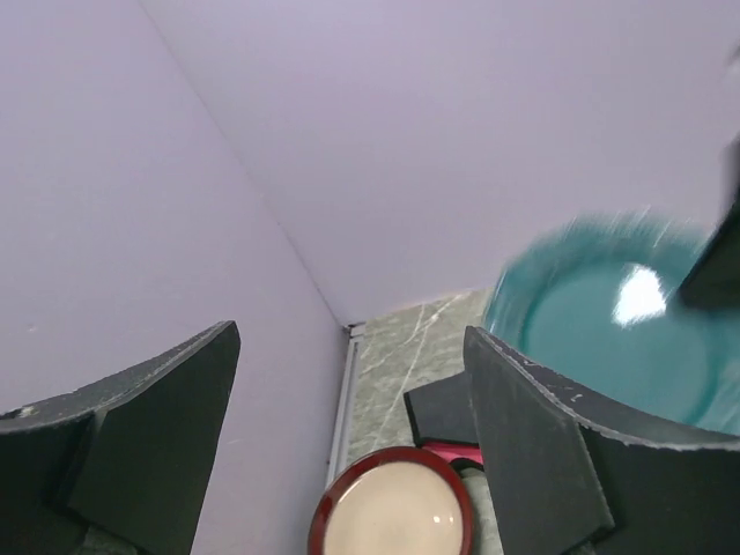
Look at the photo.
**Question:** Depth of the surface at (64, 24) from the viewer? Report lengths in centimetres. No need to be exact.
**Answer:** roughly 44 centimetres

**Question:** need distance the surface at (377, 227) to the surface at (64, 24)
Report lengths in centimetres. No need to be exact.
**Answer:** roughly 47 centimetres

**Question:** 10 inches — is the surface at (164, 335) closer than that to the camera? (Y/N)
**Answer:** N

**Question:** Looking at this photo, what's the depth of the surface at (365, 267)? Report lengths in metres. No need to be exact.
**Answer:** roughly 0.80 metres

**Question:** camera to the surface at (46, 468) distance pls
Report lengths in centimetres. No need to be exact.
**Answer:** roughly 6 centimetres

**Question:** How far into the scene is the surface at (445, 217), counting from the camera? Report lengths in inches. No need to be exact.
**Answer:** roughly 29 inches

